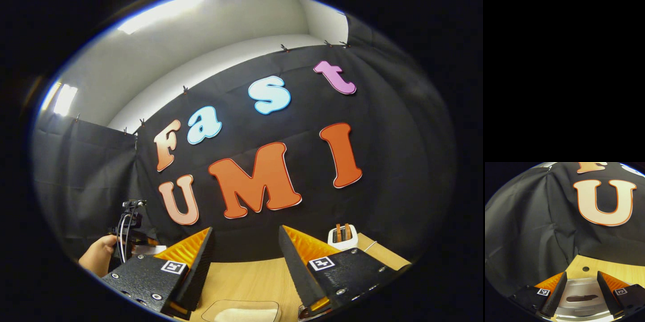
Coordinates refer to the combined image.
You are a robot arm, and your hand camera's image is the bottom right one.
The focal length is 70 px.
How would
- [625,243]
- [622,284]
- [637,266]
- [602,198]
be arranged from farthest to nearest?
[637,266], [625,243], [602,198], [622,284]

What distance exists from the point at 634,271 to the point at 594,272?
0.355 metres

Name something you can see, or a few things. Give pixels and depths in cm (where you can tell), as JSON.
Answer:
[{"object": "rice cooker", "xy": [581, 292]}, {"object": "wooden counter", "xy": [629, 273], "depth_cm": 32.2}]

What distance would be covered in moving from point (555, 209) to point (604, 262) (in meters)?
0.638

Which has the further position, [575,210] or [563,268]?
[563,268]

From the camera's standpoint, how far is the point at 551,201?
496 mm

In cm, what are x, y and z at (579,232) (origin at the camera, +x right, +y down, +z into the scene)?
(10.5, -8.2, 52.6)

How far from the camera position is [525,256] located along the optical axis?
1.629ft

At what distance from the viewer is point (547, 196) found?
47.8 centimetres

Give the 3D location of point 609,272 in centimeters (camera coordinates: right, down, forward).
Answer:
(32.4, 26.5, 40.8)

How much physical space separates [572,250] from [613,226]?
0.440 meters

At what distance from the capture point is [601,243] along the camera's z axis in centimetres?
40.8

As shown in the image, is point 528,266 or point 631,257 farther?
point 528,266

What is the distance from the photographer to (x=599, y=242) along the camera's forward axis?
419mm

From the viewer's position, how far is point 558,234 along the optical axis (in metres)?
0.608

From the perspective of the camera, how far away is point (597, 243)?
0.437 m

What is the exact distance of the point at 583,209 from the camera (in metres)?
0.359

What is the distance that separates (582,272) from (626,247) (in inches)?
14.68
